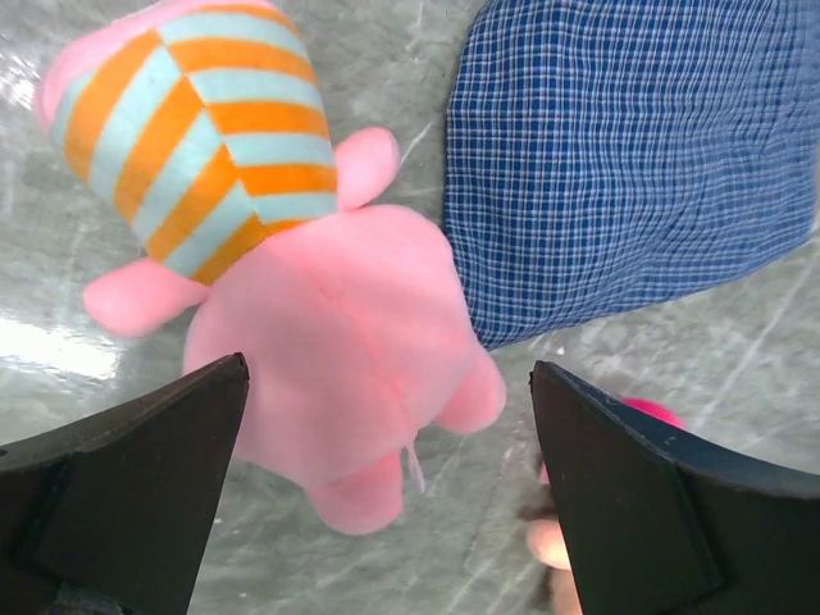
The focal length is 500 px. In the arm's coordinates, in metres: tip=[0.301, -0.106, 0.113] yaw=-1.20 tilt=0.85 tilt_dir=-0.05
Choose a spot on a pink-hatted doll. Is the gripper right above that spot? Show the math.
Pink-hatted doll: pixel (183, 109)
Where the gripper would land: (371, 360)
Offset right in the picture ≈ -0.053 m
Offset up in the picture ≈ 0.074 m
Picture right, in the arm's axes = (cos(yaw), sin(yaw)) = (cos(-1.20), sin(-1.20)) = (0.362, -0.932)
Picture up, in the arm's axes = (-sin(yaw), cos(yaw)) = (0.932, 0.362)
Move = offset right × picture right + offset up × picture up = -0.053 × (0.362, -0.932) + 0.074 × (0.932, 0.362) = (0.050, 0.076) m
Goal = tip + move = (0.301, -0.106) + (0.050, 0.076) = (0.351, -0.030) m
Distance to move = √(0.050² + 0.076²) = 0.091 m
Lined up (within 0.02 m)? 0.091 ≥ 0.02, so no
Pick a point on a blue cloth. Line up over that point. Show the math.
Blue cloth: pixel (633, 140)
Where the gripper would land: (371, 360)
Offset right in the picture ≈ 0.148 m
Offset up in the picture ≈ 0.090 m
Picture right, in the arm's axes = (cos(yaw), sin(yaw)) = (cos(-1.20), sin(-1.20)) = (0.362, -0.932)
Picture up, in the arm's axes = (-sin(yaw), cos(yaw)) = (0.932, 0.362)
Move = offset right × picture right + offset up × picture up = 0.148 × (0.362, -0.932) + 0.090 × (0.932, 0.362) = (0.137, -0.105) m
Goal = tip + move = (0.301, -0.106) + (0.137, -0.105) = (0.438, -0.211) m
Distance to move = √(0.137² + (-0.105)²) = 0.173 m
Lined up before the move (within 0.02 m)? 0.173 ≥ 0.02, so no
